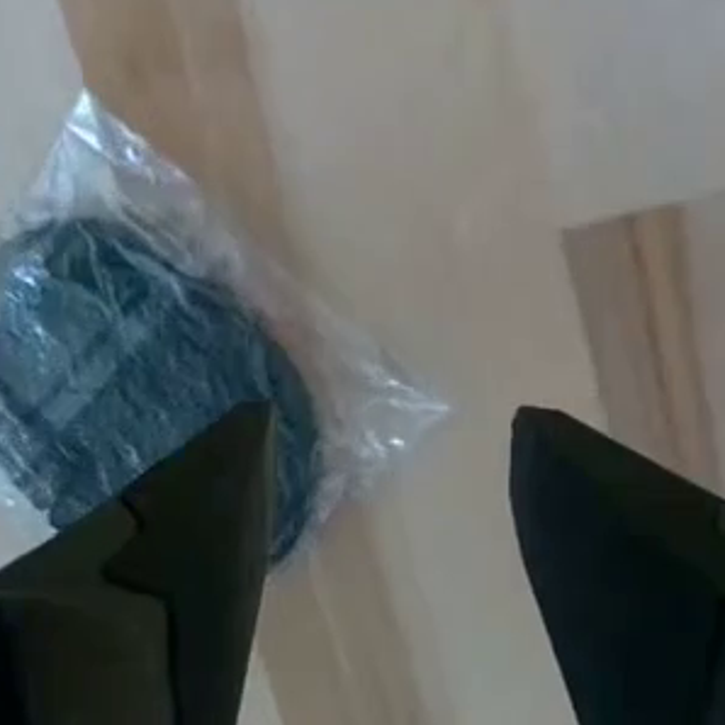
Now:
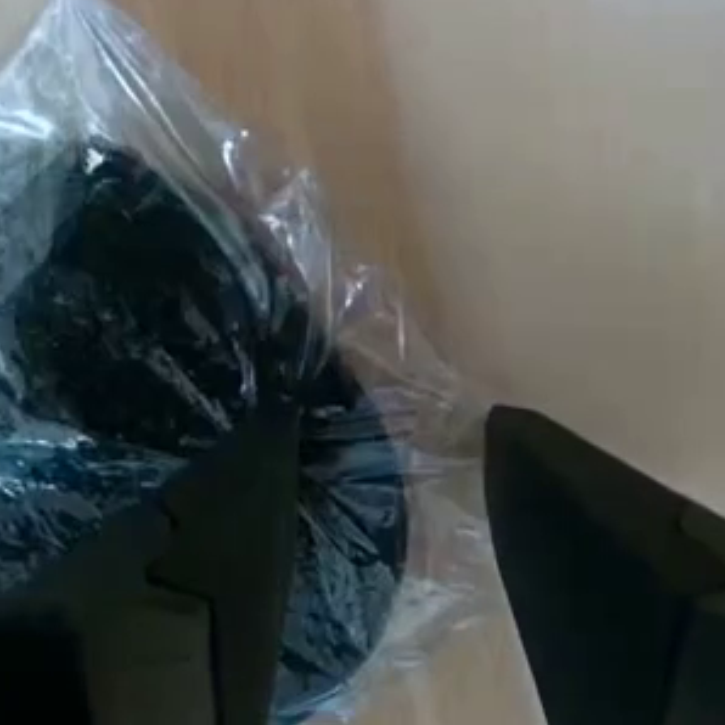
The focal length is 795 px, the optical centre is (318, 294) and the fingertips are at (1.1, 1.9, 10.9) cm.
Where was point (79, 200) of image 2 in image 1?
[106, 262]
